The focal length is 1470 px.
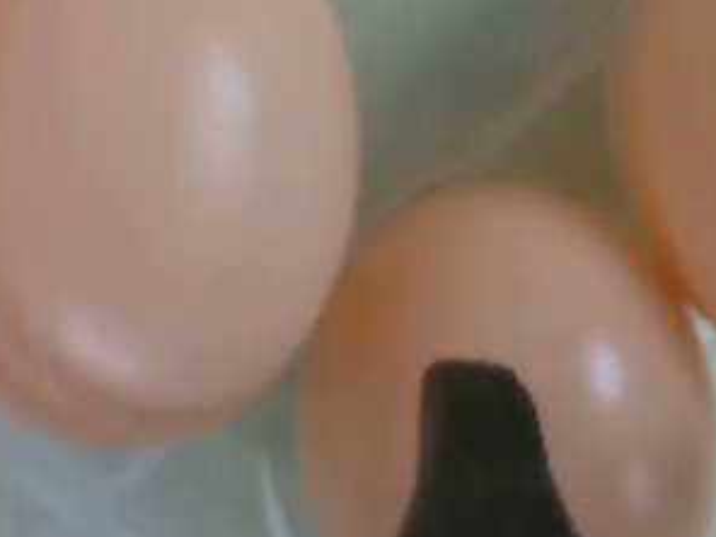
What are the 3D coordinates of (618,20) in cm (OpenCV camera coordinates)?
(2.6, -2.5, 15.0)

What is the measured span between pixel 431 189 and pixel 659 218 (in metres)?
0.027

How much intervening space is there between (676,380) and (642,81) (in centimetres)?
2.7

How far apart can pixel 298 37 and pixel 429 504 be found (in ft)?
0.136

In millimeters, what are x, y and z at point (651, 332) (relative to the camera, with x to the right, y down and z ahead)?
(27, 6, 136)

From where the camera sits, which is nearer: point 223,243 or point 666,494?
point 223,243

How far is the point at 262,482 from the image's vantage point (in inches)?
6.50

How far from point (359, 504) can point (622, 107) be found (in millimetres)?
44

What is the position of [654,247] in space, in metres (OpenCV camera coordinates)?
(0.028, -0.002, 0.141)

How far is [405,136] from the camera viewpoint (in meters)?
0.151

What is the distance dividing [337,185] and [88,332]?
0.024 m

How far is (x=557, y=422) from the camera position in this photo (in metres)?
0.132

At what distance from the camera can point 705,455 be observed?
0.459 ft

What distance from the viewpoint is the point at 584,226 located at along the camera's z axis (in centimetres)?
14.0

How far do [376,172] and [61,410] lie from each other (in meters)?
0.047

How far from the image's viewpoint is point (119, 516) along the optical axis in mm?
163

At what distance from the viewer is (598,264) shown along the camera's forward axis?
13.6 cm

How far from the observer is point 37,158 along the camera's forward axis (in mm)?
108

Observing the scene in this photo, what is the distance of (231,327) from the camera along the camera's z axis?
0.383 feet

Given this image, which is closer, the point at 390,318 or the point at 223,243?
the point at 223,243

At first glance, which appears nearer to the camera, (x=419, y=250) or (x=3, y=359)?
(x=3, y=359)
